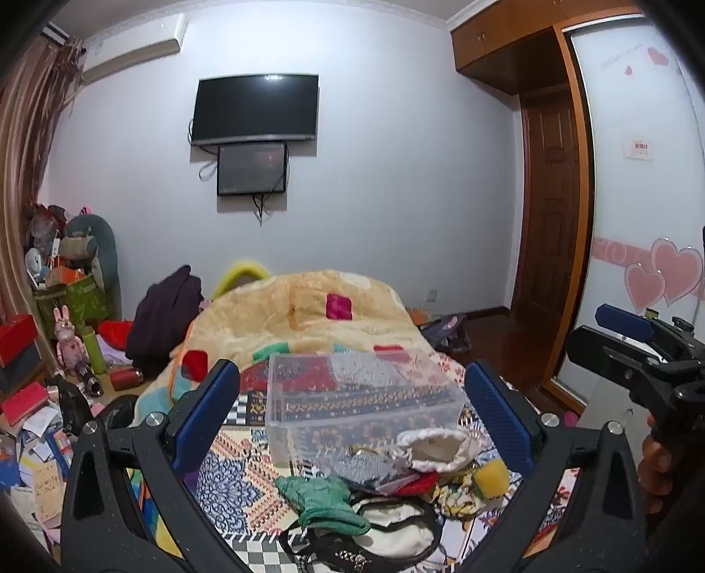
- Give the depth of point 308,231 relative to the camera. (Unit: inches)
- 62.8 in
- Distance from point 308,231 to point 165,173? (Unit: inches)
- 38.7 in
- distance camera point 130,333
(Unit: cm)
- 64.3 cm
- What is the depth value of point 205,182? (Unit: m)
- 1.328 m
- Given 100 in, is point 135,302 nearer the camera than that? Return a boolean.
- true
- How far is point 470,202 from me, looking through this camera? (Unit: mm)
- 1865 mm
